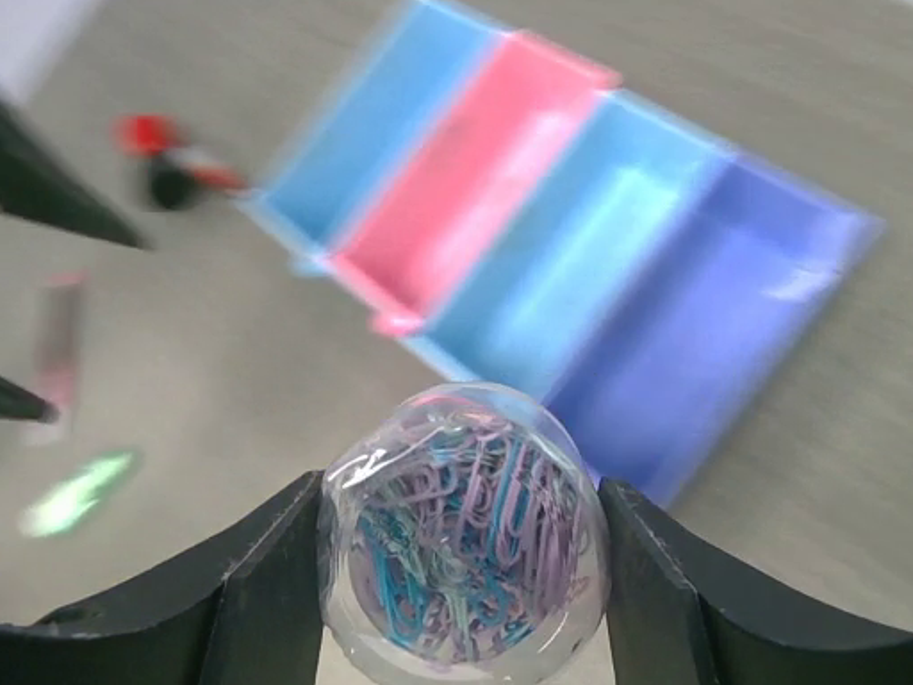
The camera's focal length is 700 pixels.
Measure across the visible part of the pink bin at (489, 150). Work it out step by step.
Actual size: about 17.1 cm
Opposite edges: (369, 305), (567, 52)
Size in the image = sqrt((567 - 369)^2 + (305 - 52)^2) = 321 px
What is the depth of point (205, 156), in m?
0.550
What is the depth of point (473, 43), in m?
0.419
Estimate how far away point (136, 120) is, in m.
0.587
